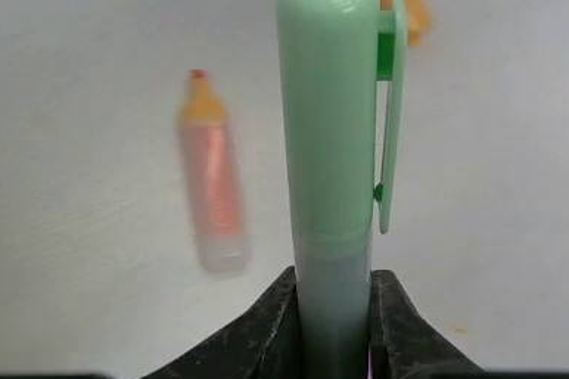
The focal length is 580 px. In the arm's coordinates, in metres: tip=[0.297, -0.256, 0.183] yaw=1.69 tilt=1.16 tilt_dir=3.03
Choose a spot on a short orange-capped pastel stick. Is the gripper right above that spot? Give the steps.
Short orange-capped pastel stick: pixel (420, 5)
Spot straight below the gripper: (202, 311)
Gap right in the image ~ 0.115 m
Gap up in the image ~ 0.189 m
Image right, in the arm's axes = (cos(yaw), sin(yaw)) = (cos(1.69), sin(1.69)) = (-0.119, 0.993)
Image up, in the arm's axes = (-sin(yaw), cos(yaw)) = (-0.993, -0.119)
Move = gap right * image right + gap up * image up = 0.115 * (-0.119, 0.993) + 0.189 * (-0.993, -0.119) = (-0.201, 0.092) m
New position = tip + move = (0.297, -0.256) + (-0.201, 0.092) = (0.096, -0.164) m
Length of the move = sqrt((-0.201)**2 + 0.092**2) = 0.221 m
Lined up (within 0.02 m)? 0.221 >= 0.02, so no
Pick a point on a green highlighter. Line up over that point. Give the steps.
Green highlighter: pixel (341, 44)
Spot straight below the gripper: (202, 311)
Gap right in the image ~ -0.032 m, ignoring height (the point only appears right of the landing spot because of the viewpoint)
Gap up in the image ~ 0.025 m
Image right, in the arm's axes = (cos(yaw), sin(yaw)) = (cos(1.69), sin(1.69)) = (-0.119, 0.993)
Image up, in the arm's axes = (-sin(yaw), cos(yaw)) = (-0.993, -0.119)
Move = gap right * image right + gap up * image up = -0.032 * (-0.119, 0.993) + 0.025 * (-0.993, -0.119) = (-0.021, -0.035) m
New position = tip + move = (0.297, -0.256) + (-0.021, -0.035) = (0.276, -0.291) m
Length of the move = sqrt((-0.021)**2 + (-0.035)**2) = 0.041 m
Lined up before moving (within 0.02 m)? 0.041 >= 0.02, so no
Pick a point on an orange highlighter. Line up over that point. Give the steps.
Orange highlighter: pixel (211, 170)
Spot straight below the gripper: (202, 311)
Gap right in the image ~ -0.003 m
Gap up in the image ~ 0.071 m
Image right, in the arm's axes = (cos(yaw), sin(yaw)) = (cos(1.69), sin(1.69)) = (-0.119, 0.993)
Image up, in the arm's axes = (-sin(yaw), cos(yaw)) = (-0.993, -0.119)
Move = gap right * image right + gap up * image up = -0.003 * (-0.119, 0.993) + 0.071 * (-0.993, -0.119) = (-0.070, -0.011) m
New position = tip + move = (0.297, -0.256) + (-0.070, -0.011) = (0.227, -0.267) m
Length of the move = sqrt((-0.070)**2 + (-0.011)**2) = 0.071 m
Lined up before moving (within 0.02 m)? 0.071 >= 0.02, so no
